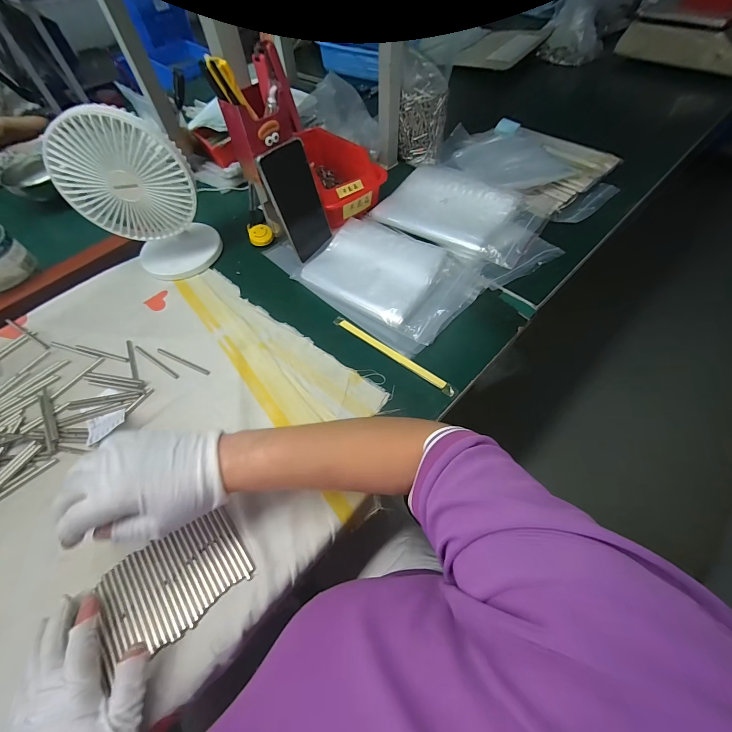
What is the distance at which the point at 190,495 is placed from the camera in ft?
0.888

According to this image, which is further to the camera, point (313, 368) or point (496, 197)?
point (496, 197)

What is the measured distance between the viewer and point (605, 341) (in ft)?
5.849

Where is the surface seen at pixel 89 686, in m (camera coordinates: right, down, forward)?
(-0.221, 0.256, 0.266)

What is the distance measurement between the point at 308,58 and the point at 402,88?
582 mm

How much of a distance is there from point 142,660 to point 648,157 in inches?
67.08

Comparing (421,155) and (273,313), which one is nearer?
(273,313)

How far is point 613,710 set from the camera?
12.0 centimetres

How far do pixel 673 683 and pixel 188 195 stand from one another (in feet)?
2.019

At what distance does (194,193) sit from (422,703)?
0.571 meters

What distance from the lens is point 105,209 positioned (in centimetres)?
46.7

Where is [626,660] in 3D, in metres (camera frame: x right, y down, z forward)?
(0.099, 0.112, 0.126)

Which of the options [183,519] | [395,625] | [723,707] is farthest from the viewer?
[183,519]

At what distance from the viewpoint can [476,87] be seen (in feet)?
3.663

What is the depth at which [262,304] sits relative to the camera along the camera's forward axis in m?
0.514

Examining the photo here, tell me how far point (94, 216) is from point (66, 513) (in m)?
0.410

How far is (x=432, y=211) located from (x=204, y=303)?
0.411 meters

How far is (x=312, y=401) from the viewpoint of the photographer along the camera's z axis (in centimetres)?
42.6

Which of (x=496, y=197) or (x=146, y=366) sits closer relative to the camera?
(x=146, y=366)

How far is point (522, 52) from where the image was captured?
99.0 centimetres

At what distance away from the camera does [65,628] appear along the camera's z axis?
293mm

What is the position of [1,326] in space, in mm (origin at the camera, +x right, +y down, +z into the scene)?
(-556, -61, 508)

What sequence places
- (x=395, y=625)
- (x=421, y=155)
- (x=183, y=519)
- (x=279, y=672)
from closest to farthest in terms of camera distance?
(x=395, y=625) → (x=279, y=672) → (x=183, y=519) → (x=421, y=155)
